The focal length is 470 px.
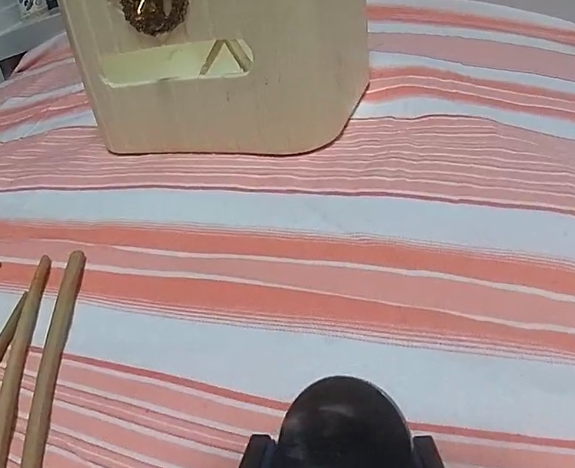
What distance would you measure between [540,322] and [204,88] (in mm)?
193

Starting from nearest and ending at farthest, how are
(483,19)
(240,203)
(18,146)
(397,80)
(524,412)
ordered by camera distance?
(524,412) → (240,203) → (397,80) → (18,146) → (483,19)

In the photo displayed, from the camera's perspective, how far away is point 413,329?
5.90 inches

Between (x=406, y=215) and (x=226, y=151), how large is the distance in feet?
0.368

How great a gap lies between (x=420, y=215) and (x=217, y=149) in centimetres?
12.2

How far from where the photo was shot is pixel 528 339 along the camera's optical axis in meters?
0.138

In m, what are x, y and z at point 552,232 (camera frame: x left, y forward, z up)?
(-0.110, 0.176, 0.004)

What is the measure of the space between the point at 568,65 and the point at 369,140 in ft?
0.756

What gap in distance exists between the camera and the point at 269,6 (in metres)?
0.201

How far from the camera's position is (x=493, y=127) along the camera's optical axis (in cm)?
24.8

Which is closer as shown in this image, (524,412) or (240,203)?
(524,412)

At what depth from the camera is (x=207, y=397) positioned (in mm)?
141

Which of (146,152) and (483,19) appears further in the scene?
(483,19)

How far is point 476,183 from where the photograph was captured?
20.7 centimetres

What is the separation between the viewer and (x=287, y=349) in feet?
0.497

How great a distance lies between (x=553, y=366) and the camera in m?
0.129

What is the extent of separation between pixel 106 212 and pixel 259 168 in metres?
0.083

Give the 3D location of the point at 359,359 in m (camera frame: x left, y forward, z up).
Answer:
(-0.023, 0.144, -0.039)

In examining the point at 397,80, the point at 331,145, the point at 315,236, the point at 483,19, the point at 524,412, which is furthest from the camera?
the point at 483,19

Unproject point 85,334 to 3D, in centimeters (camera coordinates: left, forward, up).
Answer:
(8.0, 17.1, -3.6)

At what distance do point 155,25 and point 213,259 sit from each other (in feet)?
0.415

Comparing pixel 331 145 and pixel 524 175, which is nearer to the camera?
pixel 524 175

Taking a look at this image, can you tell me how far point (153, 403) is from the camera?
0.465 feet
